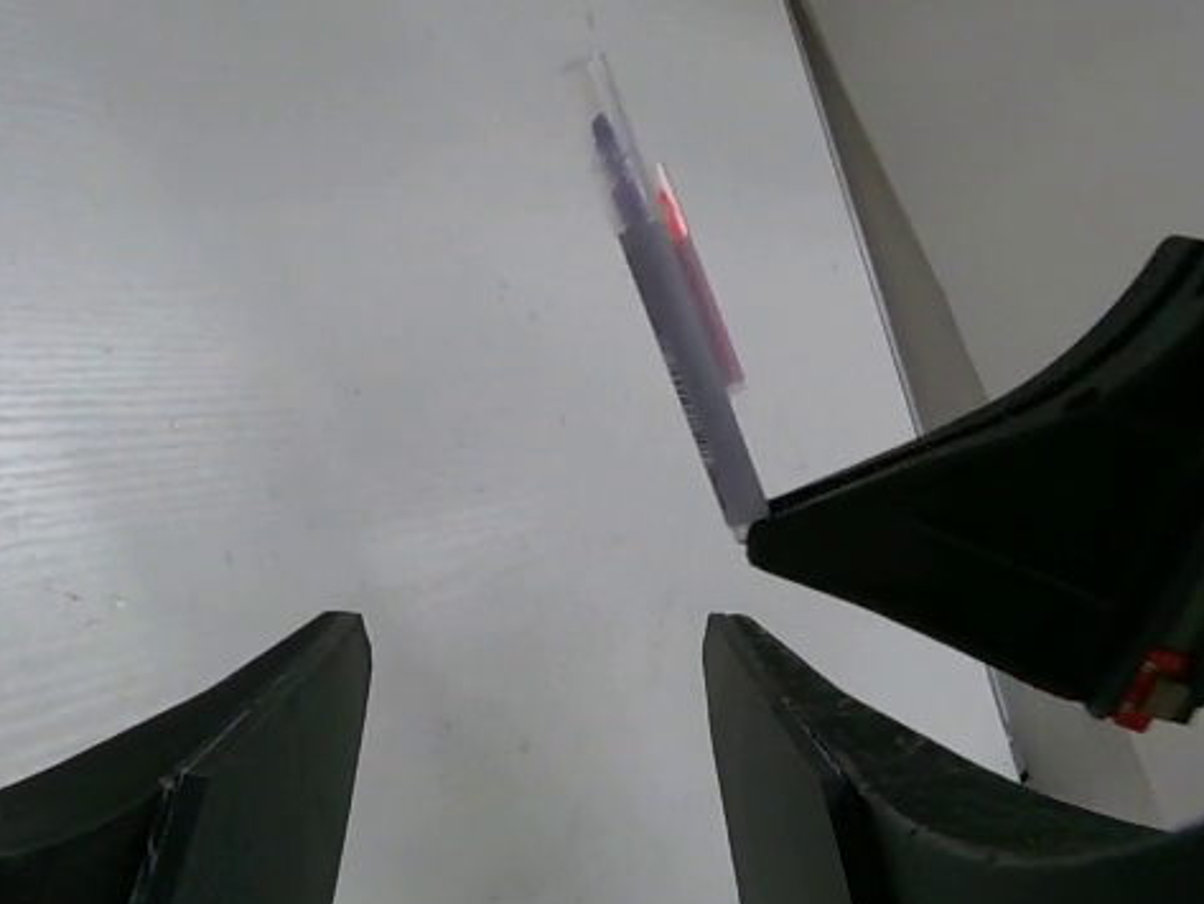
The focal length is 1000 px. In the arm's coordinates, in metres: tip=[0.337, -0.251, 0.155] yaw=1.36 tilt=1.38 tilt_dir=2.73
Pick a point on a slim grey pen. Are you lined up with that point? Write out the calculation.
Slim grey pen: pixel (647, 243)
Spot straight below the gripper: (115, 754)
Offset right in the image ~ 0.046 m
Offset up in the image ~ 0.105 m
Image right, in the arm's axes = (cos(yaw), sin(yaw)) = (cos(1.36), sin(1.36)) = (0.209, 0.978)
Image up, in the arm's axes = (-sin(yaw), cos(yaw)) = (-0.978, 0.209)
Move = offset right * image right + offset up * image up = 0.046 * (0.209, 0.978) + 0.105 * (-0.978, 0.209) = (-0.093, 0.067) m
New position = tip + move = (0.337, -0.251) + (-0.093, 0.067) = (0.244, -0.184) m
Length of the move = sqrt((-0.093)**2 + 0.067**2) = 0.115 m
Lined up (within 0.02 m)? 0.115 >= 0.02, so no
